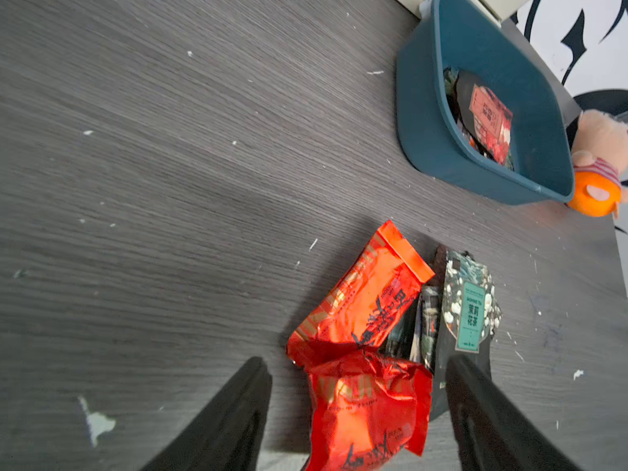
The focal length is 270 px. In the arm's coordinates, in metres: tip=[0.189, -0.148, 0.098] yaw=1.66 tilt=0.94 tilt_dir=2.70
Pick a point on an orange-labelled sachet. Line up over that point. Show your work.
Orange-labelled sachet: at (352, 321)
Going straight down, the gripper lands at: (269, 348)
Gap right in the image ≈ 0.047 m
Gap up in the image ≈ 0.014 m
Image right, in the arm's axes = (cos(yaw), sin(yaw)) = (cos(1.66), sin(1.66)) = (-0.089, 0.996)
Image up, in the arm's axes = (-sin(yaw), cos(yaw)) = (-0.996, -0.089)
Move = gap right × image right + gap up × image up = 0.047 × (-0.089, 0.996) + 0.014 × (-0.996, -0.089) = (-0.018, 0.046) m
Target = tip + move = (0.189, -0.148) + (-0.018, 0.046) = (0.171, -0.102) m
Distance to move = √((-0.018)² + 0.046²) = 0.049 m
Lined up before moving (within 0.02 m)? 0.049 ≥ 0.02, so no
